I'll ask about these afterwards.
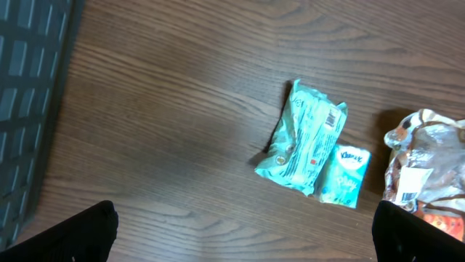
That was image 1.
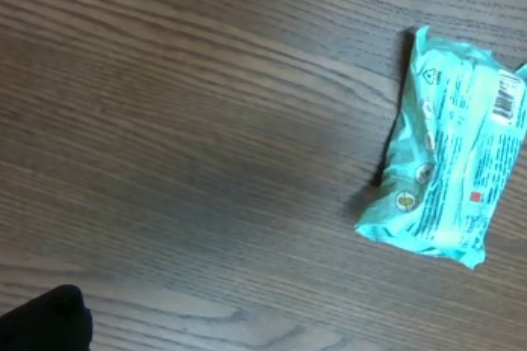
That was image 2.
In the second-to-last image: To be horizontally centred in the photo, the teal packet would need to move left.
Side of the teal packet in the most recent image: right.
